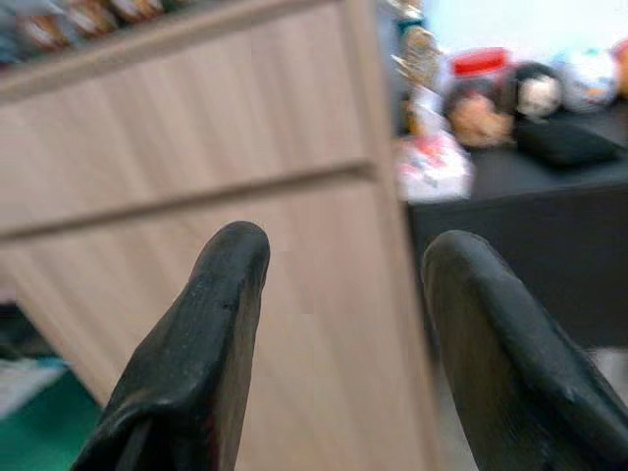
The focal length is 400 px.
Query: From where this photo was taken, how far away is pixel (182, 166) in centimeters?
Result: 42.9
Query: Estimate how far from the lens pixel (259, 139) is. [centimeters]
Result: 39.9
Query: Work out how far pixel (435, 150) is from the camera's viewpoint. [centimeters]
Result: 61.2
Query: Please report how much more distance separates the camera from pixel (20, 182) than from pixel (359, 131). [centimeters]
Result: 9.5
Query: Is it pixel (256, 286) or pixel (571, 352) that's closer to the camera?
Result: pixel (571, 352)
Query: Distance of pixel (571, 352) relative to pixel (259, 139) in centimeters?
Result: 36.9
